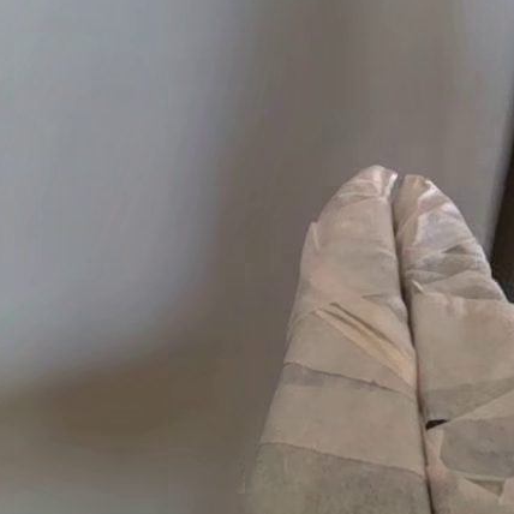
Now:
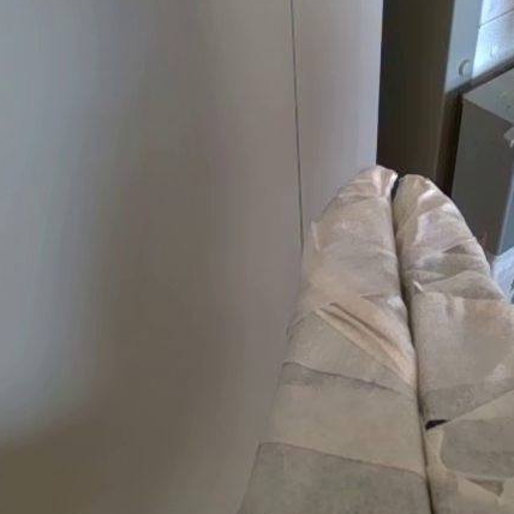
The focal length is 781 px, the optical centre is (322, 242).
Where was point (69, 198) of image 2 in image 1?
[246, 107]
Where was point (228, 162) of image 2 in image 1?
[382, 98]
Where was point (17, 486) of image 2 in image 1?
[157, 371]
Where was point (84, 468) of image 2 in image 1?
[214, 368]
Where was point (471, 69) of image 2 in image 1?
out of view
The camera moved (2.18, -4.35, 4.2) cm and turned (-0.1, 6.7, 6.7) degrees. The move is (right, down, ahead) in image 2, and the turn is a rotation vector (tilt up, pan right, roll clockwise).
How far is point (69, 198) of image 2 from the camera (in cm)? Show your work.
Match in image 1: (246, 107)
Lens distortion: small
Without the rotation = (246, 107) rotated by (0.1, -6.7, -6.7) degrees = (137, 118)
Parallax in y = 118 − 198 = -80 px
Pixels from centre = 118 − 242 = -124 px
Depth = (focal length × move down − pixels from centre × move ahead) / parallax = (781 × (-4.35) − (-124) × 4.2) / (-80) = (-3397.35 − (-520.8)) / (-80) = -2876.55 / (-80) = 36.0 cm
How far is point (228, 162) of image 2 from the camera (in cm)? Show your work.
Match in image 1: (382, 98)
Lens distortion: small
Without the rotation = (382, 98) rotated by (0.1, -6.7, -6.7) degrees = (273, 96)
Parallax in y = 96 − 162 = -66 px
Pixels from centre = 96 − 242 = -146 px
Depth = (focal length × move down − pixels from centre × move ahead) / parallax = (781 × (-4.35) − (-146) × 4.2) / (-66) = (-3397.35 − (-613.2)) / (-66) = -2784.15 / (-66) = 42.2 cm
